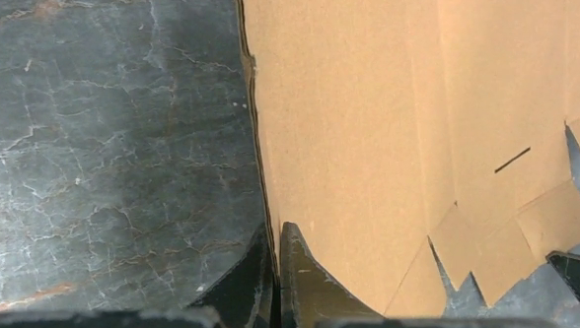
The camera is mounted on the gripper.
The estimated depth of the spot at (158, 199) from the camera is 278 mm.
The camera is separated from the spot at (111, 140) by 266 mm.
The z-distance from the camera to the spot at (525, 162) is 454 mm.
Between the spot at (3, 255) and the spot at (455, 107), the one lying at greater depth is the spot at (455, 107).
